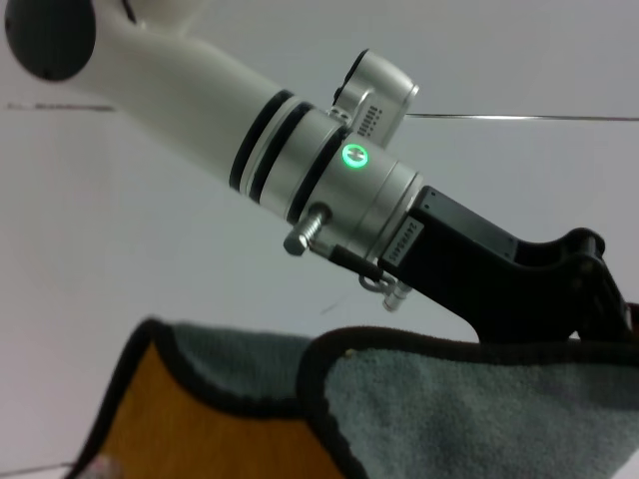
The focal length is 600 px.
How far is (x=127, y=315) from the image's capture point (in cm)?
68.2

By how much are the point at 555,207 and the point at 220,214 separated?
1.415 feet

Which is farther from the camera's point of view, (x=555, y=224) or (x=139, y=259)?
(x=555, y=224)

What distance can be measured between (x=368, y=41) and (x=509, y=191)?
266 mm

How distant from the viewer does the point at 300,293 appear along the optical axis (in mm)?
728

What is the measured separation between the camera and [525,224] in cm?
78.1

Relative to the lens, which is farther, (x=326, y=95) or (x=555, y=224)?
(x=555, y=224)

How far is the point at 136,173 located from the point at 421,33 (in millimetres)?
330

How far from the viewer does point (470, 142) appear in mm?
706

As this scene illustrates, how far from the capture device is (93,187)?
0.62 meters

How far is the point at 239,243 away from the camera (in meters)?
0.68

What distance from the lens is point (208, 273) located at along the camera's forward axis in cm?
68.8

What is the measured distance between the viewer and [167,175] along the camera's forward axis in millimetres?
634

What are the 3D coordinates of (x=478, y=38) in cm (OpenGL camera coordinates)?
(16.4, 21.9, -65.7)

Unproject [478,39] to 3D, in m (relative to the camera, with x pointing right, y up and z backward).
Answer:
(0.164, 0.218, -0.657)

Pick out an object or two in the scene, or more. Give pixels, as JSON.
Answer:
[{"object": "towel", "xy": [479, 419]}]

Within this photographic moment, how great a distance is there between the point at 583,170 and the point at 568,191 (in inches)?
1.25
